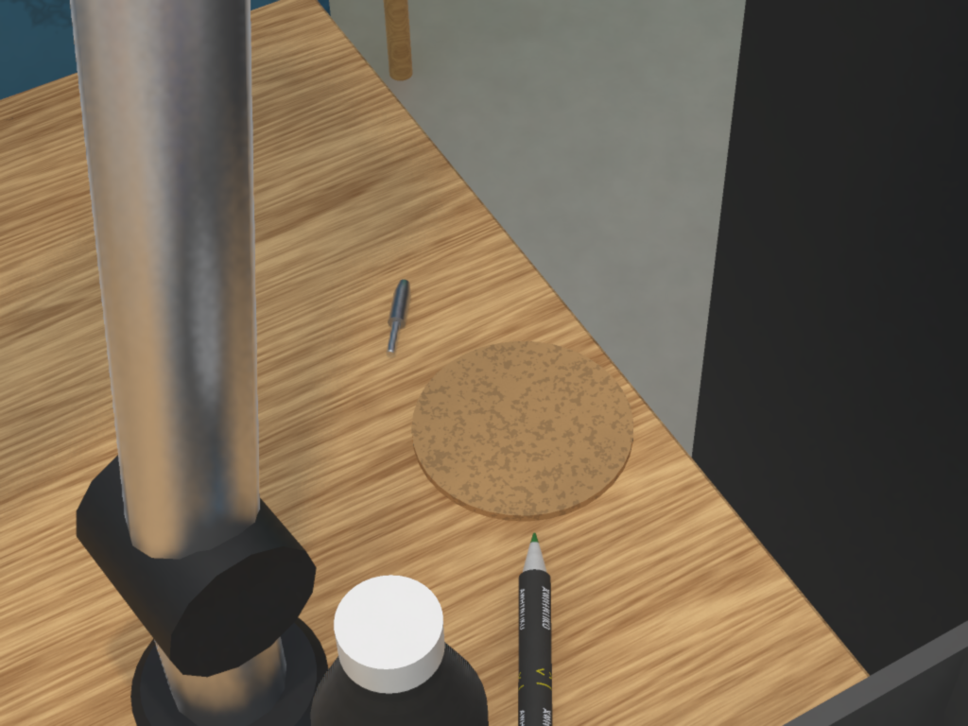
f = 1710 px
**Question:** camera to the plug near (398,313) distance pls
1: 16.3 inches
2: 29.8 inches
**Answer:** 2: 29.8 inches

**Question:** Estimate how far from the lens the surface at (423,458) is.
1: 27.9 inches
2: 48.7 inches
**Answer:** 1: 27.9 inches

**Question:** Depth-wise, the surface at (769,627) or the surface at (191,572): which comes first?
1: the surface at (191,572)
2: the surface at (769,627)
**Answer:** 1: the surface at (191,572)

**Question:** Tell me how far it is between the plug near (398,313) and the surface at (423,458).
1: 8.9 inches
2: 5.3 inches
3: 3.1 inches
**Answer:** 3: 3.1 inches

**Question:** Say which is nearer to the lens: the surface at (32,0) or the coaster near (523,431).
1: the coaster near (523,431)
2: the surface at (32,0)
**Answer:** 1: the coaster near (523,431)

